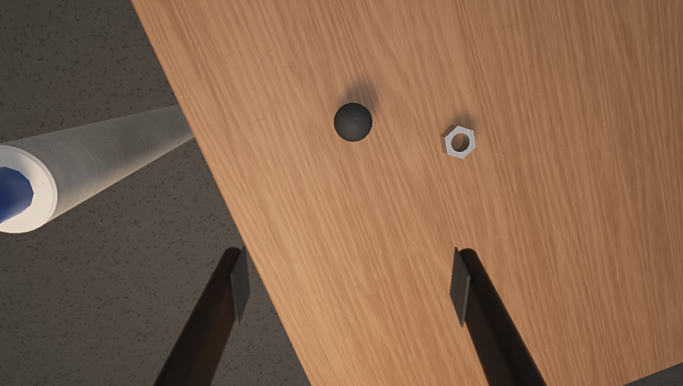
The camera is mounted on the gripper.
From the camera's point of view, which is nearer: the nut at pixel (465, 146) or the surface at (154, 324)?
Answer: nut at pixel (465, 146)
I'm checking: the ball at pixel (353, 121) further than 80 cm from the camera? Yes or no?
Answer: No.
Tell me: the surface at (10, 145) or the surface at (158, 244), which is nearer the camera?
Answer: surface at (10, 145)
